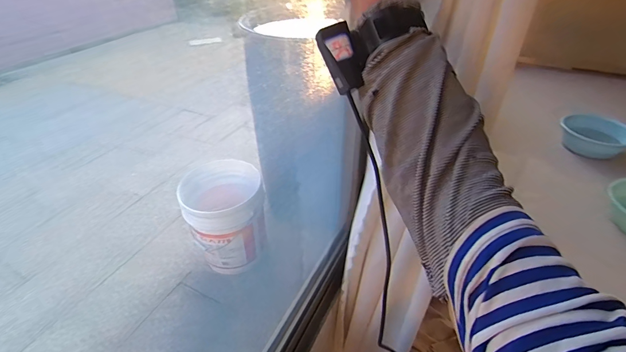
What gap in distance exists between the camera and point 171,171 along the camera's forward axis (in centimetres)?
198.2

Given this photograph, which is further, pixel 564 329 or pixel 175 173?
pixel 175 173

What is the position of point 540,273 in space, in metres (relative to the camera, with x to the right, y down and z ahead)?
(0.146, 0.063, 0.207)

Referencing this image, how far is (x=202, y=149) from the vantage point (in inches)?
84.96

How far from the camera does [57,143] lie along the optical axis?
7.643 feet

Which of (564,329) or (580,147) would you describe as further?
(580,147)

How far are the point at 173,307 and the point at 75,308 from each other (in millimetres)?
416

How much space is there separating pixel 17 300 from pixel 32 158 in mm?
1206

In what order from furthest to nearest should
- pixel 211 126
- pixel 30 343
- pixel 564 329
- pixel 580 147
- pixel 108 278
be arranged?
pixel 211 126
pixel 580 147
pixel 108 278
pixel 30 343
pixel 564 329

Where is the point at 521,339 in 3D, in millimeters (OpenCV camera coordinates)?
(127, 100, 196)

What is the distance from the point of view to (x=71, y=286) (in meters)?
1.387

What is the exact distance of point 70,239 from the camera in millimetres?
1589

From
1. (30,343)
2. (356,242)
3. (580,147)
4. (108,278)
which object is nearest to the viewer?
(356,242)

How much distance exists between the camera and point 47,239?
158.6 centimetres

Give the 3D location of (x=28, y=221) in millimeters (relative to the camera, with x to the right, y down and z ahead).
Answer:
(-1505, 241, 1701)

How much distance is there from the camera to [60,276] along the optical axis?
4.678 feet

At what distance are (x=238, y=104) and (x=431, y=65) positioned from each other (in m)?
2.507

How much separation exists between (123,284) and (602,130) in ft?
8.322

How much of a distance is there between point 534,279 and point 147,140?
8.282ft

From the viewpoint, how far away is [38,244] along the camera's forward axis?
1.558 m

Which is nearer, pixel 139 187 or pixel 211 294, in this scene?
pixel 211 294

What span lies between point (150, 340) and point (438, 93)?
1319 millimetres

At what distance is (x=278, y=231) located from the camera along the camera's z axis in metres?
1.478
